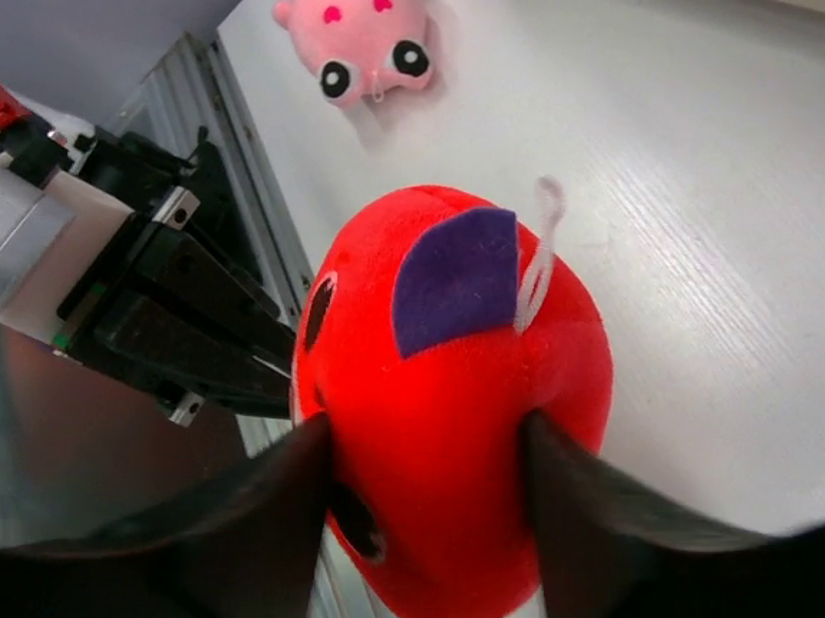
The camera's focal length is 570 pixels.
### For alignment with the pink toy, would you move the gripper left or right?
From what I can see, left.

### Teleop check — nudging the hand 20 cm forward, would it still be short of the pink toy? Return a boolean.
true

